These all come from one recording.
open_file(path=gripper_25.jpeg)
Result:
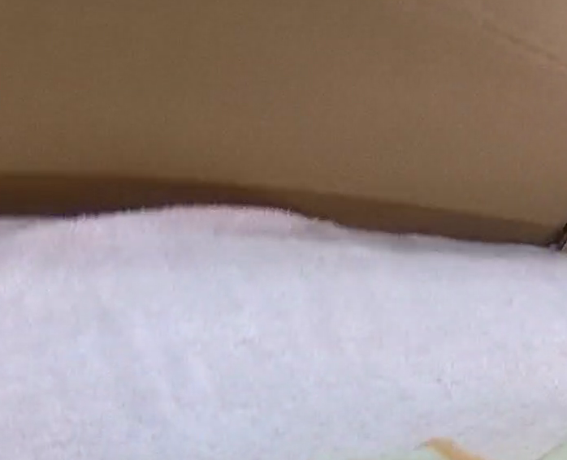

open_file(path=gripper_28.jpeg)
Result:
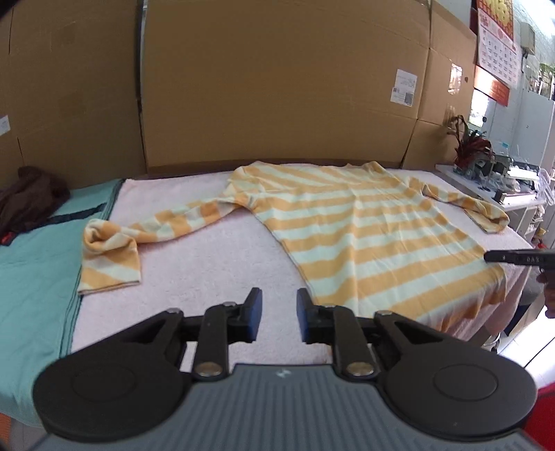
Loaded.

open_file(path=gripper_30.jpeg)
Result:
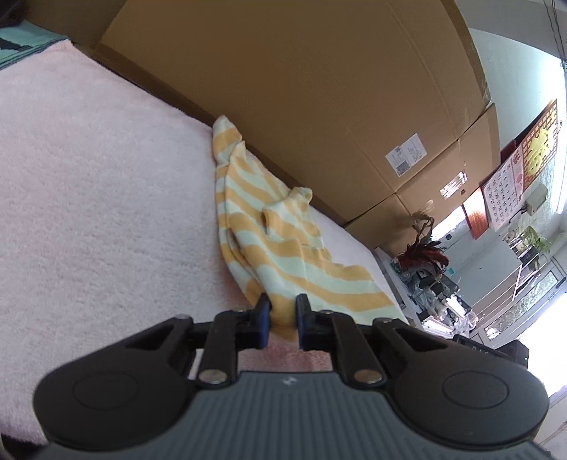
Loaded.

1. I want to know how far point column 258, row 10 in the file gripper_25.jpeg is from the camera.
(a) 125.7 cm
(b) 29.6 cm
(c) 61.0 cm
b
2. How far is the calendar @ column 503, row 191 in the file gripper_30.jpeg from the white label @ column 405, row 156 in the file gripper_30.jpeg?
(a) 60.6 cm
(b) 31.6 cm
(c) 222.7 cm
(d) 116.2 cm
a
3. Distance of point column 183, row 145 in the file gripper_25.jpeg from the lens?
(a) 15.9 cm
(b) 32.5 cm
b
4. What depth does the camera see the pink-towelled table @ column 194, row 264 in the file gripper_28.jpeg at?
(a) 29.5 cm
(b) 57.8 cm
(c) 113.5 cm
a
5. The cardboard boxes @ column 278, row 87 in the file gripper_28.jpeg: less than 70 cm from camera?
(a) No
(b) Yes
b
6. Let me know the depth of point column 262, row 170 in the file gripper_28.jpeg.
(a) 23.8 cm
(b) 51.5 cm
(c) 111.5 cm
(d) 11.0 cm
b
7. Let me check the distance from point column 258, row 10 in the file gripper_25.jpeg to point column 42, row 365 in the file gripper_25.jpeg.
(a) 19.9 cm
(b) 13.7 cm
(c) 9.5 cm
a
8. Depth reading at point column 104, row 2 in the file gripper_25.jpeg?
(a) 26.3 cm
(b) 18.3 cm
a
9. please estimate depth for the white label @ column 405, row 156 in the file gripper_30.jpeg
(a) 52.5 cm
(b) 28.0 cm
a
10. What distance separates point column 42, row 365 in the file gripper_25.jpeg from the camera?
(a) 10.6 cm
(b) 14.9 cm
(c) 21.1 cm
c
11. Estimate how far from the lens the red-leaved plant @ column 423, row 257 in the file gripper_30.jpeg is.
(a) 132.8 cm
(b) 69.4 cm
b
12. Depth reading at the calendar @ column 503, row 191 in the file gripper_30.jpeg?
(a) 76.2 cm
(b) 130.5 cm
a
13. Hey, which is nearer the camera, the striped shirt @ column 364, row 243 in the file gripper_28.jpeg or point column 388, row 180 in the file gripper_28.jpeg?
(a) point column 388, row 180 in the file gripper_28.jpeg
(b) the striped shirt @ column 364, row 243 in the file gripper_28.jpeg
b
